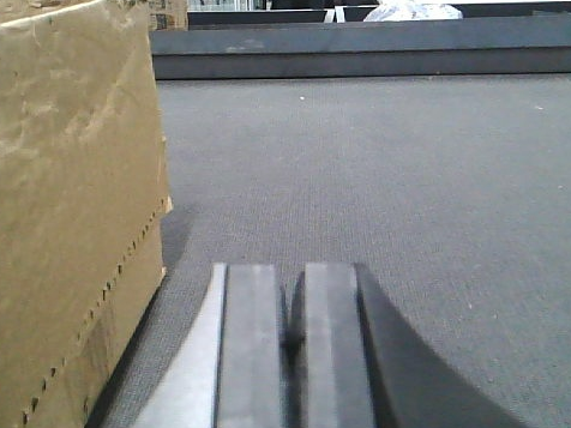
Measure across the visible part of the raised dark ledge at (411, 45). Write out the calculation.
Actual size ≈ 8.4 cm
Endpoints: (411, 22), (413, 75)
Size in pixels = √((413 − 411)² + (75 − 22)²) = 53 px
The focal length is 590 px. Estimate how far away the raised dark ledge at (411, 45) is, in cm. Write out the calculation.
Distance from the camera = focal length × actual size / size in pixels = 590 × 8.4 / 53 = 93.5 cm
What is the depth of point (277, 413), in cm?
7.7
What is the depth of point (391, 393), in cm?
7.5
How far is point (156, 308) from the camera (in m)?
0.38
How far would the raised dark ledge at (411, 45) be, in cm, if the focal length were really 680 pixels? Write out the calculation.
Distance from the camera = focal length × actual size / size in pixels = 680 × 8.4 / 53 = 107.8 cm
